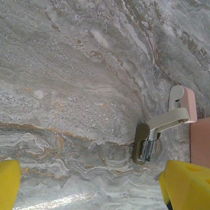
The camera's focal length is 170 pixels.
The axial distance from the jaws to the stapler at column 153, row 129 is 14.1 cm.
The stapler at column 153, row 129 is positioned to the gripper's right.
